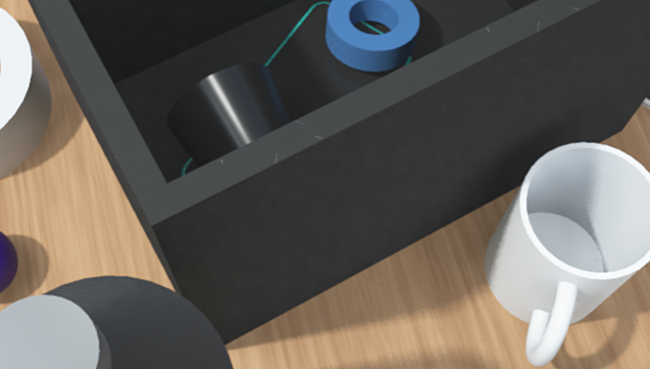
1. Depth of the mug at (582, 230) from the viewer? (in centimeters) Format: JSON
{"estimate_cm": 57.0}
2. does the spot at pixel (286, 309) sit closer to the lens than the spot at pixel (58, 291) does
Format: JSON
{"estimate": false}
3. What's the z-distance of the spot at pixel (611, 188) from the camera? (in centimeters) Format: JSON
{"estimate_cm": 51.4}
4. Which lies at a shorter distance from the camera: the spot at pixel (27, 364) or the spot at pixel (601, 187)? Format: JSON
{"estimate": "spot at pixel (27, 364)"}
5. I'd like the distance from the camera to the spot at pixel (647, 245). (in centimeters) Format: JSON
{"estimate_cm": 48.1}
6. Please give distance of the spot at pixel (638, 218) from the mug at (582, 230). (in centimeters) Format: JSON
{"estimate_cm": 7.0}
